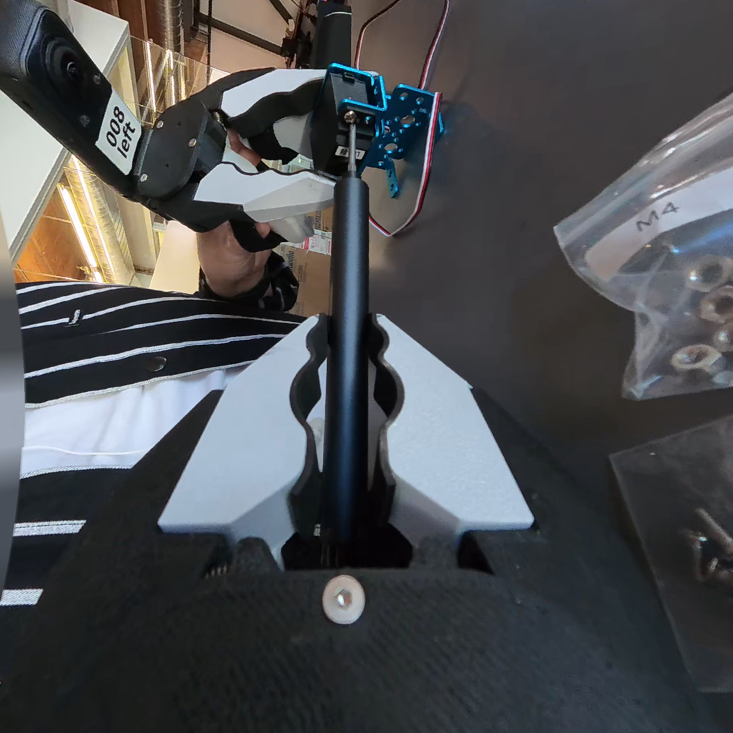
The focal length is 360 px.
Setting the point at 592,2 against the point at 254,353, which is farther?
the point at 254,353

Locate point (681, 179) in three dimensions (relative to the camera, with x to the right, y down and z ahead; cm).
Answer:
(6.3, -3.8, 7.4)

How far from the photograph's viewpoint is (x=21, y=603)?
0.178 metres

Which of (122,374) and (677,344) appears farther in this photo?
(122,374)

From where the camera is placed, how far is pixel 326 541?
0.123 meters

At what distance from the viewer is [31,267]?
316.2 centimetres

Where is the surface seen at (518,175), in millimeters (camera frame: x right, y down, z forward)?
(55, -70, 130)

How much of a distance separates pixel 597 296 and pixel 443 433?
0.056 meters

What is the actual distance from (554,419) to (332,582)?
7.8 centimetres

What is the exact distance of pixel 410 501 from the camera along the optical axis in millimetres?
70

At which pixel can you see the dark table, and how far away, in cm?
[572, 56], 11.4 cm

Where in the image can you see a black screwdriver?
(348,336)

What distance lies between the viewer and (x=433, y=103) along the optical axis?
0.595 ft

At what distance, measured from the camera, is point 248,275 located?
29.7cm

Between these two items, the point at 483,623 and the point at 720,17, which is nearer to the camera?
the point at 483,623

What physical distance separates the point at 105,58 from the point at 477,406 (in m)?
4.441

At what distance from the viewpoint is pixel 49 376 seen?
0.243 m

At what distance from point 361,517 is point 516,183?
0.426 feet

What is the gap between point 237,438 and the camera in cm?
8.0

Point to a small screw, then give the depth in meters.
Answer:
(350, 116), 0.168 meters
